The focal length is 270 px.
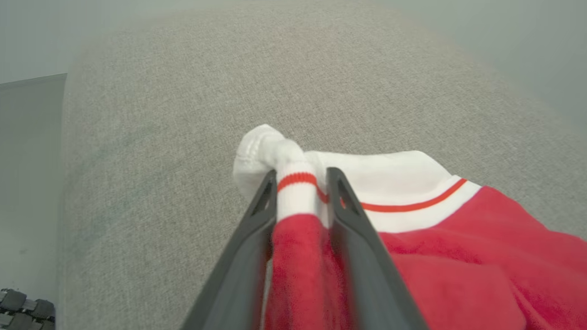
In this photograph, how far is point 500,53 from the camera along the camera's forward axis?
1.865ft

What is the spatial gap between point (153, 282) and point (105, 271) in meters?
0.03

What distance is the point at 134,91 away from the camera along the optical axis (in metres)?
0.26

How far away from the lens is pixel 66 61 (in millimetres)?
654

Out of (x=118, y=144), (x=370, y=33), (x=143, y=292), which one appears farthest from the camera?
(x=370, y=33)

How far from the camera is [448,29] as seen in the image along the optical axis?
65.0 centimetres

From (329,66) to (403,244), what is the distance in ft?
0.71

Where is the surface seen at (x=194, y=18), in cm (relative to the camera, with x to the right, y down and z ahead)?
(-13.1, -19.4, 35.2)

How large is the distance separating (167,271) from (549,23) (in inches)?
27.98

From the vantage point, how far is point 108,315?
0.15 m

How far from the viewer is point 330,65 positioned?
28.6 centimetres

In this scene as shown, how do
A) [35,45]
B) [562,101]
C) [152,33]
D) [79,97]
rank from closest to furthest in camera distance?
[79,97] → [152,33] → [562,101] → [35,45]

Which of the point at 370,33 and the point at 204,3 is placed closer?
the point at 370,33

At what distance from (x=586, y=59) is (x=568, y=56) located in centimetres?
2.8

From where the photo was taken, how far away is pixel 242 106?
0.784 ft

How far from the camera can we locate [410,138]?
22.4 cm

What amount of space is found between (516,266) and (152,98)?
279mm

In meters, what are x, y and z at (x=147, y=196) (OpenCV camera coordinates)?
(-0.101, 0.022, 0.190)

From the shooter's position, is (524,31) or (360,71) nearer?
(360,71)

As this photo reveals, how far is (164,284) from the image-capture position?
15.6 centimetres

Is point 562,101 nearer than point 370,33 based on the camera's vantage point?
No

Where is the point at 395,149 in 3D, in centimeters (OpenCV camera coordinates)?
(8.0, -1.2, 21.4)

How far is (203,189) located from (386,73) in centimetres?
21.7
